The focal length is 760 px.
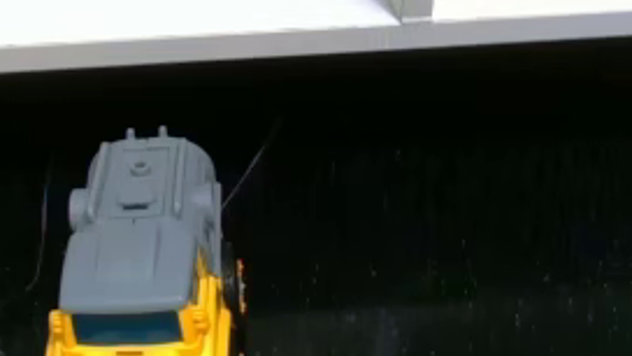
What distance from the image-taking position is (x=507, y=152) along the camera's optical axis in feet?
1.322

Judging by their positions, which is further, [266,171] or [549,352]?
[266,171]

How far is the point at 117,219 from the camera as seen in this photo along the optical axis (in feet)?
0.807

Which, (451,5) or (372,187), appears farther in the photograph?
(372,187)

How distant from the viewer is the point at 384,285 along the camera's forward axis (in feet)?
1.063

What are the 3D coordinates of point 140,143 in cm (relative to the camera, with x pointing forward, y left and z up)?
(27.5, 6.5, 1.3)

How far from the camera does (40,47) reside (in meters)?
0.281

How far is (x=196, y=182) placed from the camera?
0.876 ft

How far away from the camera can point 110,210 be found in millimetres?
250

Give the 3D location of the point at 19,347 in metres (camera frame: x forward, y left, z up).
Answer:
(0.289, 0.116, -0.066)

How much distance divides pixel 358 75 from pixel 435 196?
0.388ft

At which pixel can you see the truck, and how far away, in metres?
[131,308], 0.223 metres

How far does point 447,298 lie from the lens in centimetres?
32.0

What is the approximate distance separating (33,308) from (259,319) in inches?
3.68

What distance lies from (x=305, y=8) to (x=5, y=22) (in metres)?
0.124

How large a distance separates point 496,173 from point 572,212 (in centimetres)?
4.1

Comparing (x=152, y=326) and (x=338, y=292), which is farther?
(x=338, y=292)

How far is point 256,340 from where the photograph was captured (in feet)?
0.978
